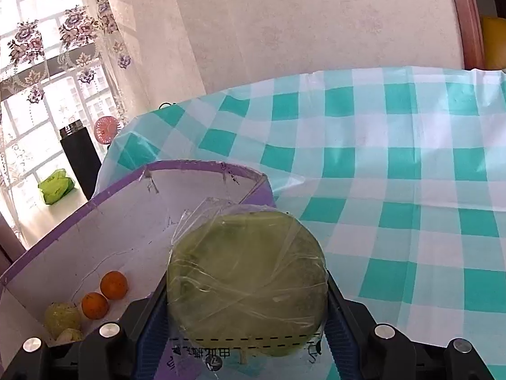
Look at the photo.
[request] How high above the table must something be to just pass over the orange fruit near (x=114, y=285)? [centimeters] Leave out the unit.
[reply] 3.2
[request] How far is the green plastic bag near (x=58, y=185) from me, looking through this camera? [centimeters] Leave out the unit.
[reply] 82.2
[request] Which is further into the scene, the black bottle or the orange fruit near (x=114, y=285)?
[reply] black bottle
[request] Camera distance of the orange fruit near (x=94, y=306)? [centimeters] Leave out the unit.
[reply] 30.8
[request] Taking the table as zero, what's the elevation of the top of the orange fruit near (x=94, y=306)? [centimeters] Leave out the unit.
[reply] 3.1
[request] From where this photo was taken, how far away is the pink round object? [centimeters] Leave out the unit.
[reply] 73.1
